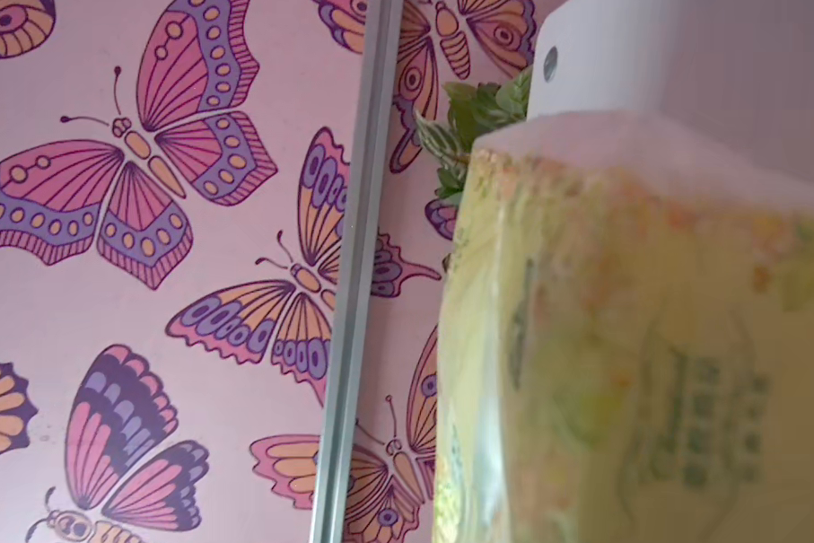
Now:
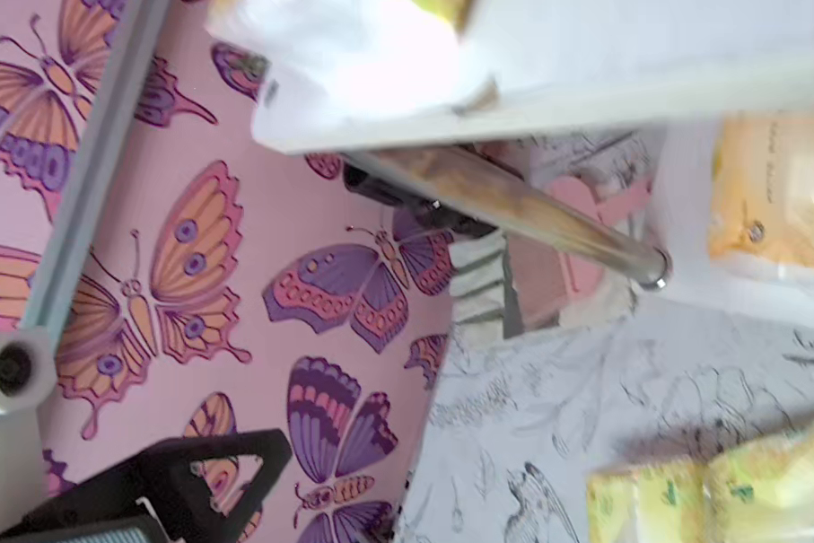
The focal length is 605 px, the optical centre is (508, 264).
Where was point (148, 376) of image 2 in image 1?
[419, 520]
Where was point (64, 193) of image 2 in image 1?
[328, 378]
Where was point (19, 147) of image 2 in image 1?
[288, 349]
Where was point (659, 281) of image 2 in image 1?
out of view
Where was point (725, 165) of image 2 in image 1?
out of view
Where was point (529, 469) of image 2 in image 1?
out of view
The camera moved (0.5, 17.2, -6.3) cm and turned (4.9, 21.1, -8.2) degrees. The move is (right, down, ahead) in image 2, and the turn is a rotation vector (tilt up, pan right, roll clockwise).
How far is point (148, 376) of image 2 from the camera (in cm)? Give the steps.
In image 1: (419, 520)
Lens distortion: small, but non-square pixels can throw off triangulation
Depth ≈ 60.9 cm
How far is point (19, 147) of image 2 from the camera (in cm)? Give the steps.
In image 1: (288, 349)
Lens distortion: small, but non-square pixels can throw off triangulation
Depth ≈ 52.8 cm
